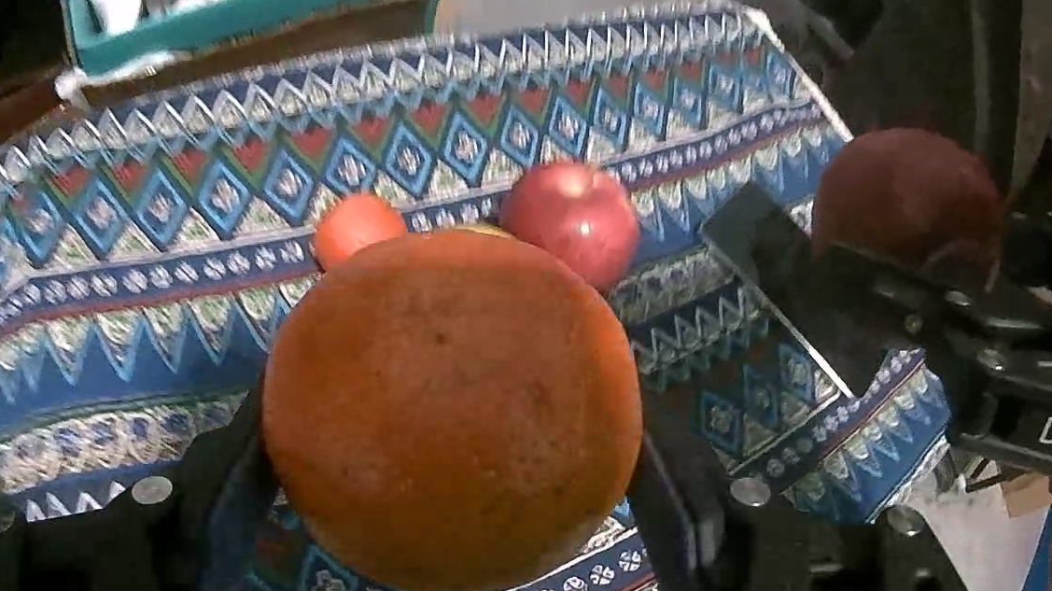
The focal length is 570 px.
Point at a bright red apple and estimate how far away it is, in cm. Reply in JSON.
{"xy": [573, 219], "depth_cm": 26.6}
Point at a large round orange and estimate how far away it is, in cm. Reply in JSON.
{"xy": [452, 411], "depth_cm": 7.6}
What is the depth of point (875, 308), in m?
0.116
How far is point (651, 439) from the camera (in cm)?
8.8
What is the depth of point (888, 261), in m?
0.116
